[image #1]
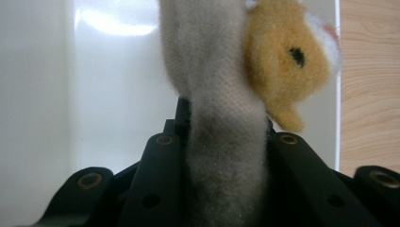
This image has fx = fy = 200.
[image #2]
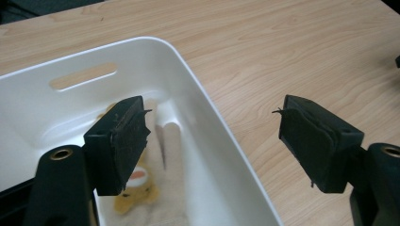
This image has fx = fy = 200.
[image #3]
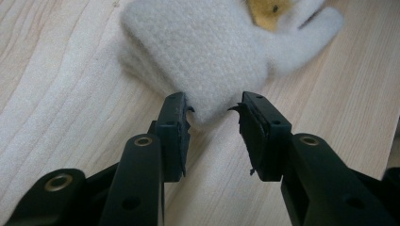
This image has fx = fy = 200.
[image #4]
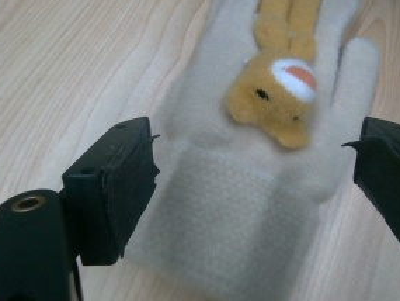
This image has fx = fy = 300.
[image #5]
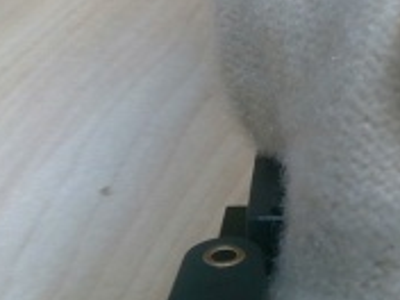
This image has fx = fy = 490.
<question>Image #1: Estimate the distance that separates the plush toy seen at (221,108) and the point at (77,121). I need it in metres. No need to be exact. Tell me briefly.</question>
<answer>Estimated: 0.16 meters.</answer>
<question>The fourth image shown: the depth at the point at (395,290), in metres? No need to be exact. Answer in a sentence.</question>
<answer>The camera is 0.14 meters from the point at (395,290).</answer>
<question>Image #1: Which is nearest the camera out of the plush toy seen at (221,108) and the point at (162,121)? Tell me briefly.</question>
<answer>Going with the plush toy seen at (221,108).</answer>
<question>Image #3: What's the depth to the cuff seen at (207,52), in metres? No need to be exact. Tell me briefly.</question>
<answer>0.12 meters from the camera.</answer>
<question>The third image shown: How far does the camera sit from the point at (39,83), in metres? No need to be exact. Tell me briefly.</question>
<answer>Roughly 0.12 meters from the viewpoint.</answer>
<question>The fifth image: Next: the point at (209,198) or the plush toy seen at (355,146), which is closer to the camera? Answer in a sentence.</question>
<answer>I'd say the plush toy seen at (355,146).</answer>
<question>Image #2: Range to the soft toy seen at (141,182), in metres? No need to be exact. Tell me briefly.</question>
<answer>Maybe 0.20 meters.</answer>
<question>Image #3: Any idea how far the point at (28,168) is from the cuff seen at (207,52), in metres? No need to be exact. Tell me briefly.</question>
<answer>Approximately 0.11 meters.</answer>
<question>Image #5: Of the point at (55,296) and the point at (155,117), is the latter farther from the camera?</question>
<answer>yep</answer>
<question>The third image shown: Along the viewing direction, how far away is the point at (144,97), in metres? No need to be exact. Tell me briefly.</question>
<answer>Maybe 0.13 meters.</answer>
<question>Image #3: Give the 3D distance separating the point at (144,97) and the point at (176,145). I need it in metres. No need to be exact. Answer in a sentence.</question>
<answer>I'd say 0.06 meters.</answer>
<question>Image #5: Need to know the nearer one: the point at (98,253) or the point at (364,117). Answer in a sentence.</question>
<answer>The point at (364,117) is closest.</answer>
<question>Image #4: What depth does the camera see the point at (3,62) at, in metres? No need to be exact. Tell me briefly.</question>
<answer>Depth: 0.19 meters.</answer>
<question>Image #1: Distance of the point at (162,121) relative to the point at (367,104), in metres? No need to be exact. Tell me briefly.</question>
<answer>Straight line: 0.28 meters.</answer>
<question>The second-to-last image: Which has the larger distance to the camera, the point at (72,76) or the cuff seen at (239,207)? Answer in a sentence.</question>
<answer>That would be the point at (72,76).</answer>
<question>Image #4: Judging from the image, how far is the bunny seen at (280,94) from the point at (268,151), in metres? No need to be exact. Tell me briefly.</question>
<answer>Roughly 0.03 meters in a straight line.</answer>
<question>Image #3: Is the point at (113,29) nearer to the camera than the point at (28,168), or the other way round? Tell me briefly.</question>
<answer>Closer: the point at (28,168)</answer>
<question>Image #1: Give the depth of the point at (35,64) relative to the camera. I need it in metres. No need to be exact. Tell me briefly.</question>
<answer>Estimated at 0.17 meters.</answer>
